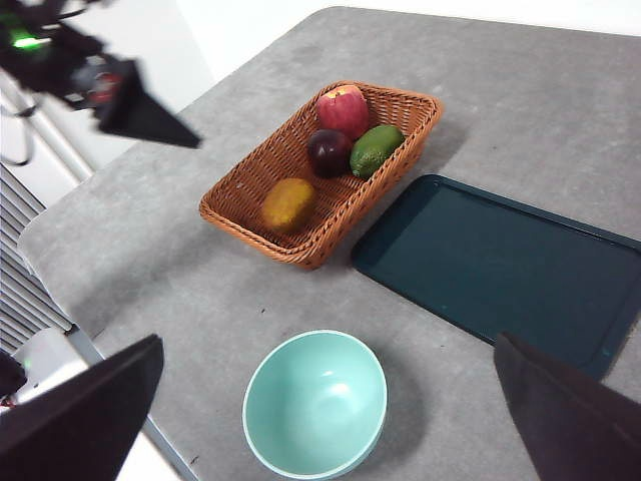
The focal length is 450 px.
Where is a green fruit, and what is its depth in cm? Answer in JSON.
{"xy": [379, 142], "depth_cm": 54.5}
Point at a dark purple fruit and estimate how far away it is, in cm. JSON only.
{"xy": [328, 145], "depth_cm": 56.2}
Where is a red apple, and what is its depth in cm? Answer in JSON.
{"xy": [342, 109], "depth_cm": 59.2}
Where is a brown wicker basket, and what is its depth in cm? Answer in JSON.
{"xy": [230, 205], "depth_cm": 58.7}
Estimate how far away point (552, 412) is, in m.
0.10
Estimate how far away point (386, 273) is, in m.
0.49
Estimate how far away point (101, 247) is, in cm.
65.8
